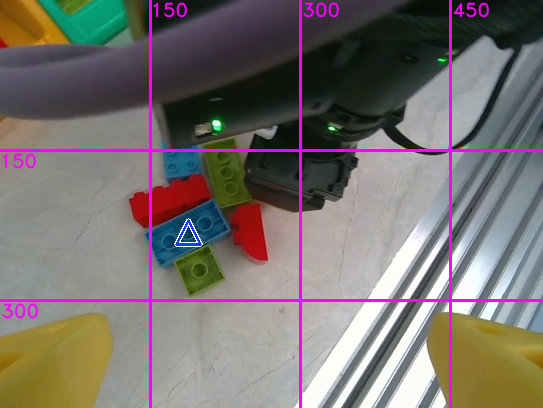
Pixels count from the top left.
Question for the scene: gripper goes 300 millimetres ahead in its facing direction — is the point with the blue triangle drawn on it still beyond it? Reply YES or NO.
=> NO
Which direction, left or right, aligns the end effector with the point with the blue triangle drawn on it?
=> left
